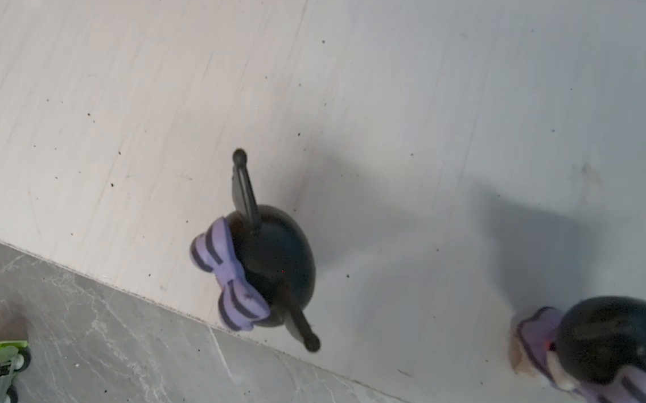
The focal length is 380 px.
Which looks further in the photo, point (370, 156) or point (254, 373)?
point (254, 373)

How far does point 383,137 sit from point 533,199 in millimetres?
67

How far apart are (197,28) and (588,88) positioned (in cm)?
18.0

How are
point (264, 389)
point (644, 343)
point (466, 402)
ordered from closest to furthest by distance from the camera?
point (644, 343) → point (466, 402) → point (264, 389)

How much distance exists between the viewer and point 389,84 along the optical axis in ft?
0.62

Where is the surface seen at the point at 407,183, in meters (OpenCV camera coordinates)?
(0.034, -0.006, 0.180)

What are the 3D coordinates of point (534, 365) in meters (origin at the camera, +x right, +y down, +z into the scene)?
(0.076, 0.058, 0.158)

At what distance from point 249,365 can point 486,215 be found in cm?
13.9

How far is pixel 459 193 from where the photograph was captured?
18.3 cm

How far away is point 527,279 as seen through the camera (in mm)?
178

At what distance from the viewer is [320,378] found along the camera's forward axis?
0.704ft

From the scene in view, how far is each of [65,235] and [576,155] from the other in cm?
22.6

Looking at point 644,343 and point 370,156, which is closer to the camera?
point 644,343

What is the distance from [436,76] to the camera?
0.640ft

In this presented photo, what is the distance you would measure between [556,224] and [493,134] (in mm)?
44

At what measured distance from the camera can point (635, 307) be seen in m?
0.14

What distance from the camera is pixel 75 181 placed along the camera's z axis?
0.509 feet

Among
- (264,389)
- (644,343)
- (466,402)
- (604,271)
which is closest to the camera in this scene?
(644,343)

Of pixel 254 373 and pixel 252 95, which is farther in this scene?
pixel 254 373

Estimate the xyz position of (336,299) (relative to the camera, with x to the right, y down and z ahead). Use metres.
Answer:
(0.004, 0.039, 0.162)

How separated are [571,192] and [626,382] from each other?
87 millimetres

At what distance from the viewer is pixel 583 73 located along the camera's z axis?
8.12 inches

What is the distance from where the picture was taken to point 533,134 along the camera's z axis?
19.5 cm
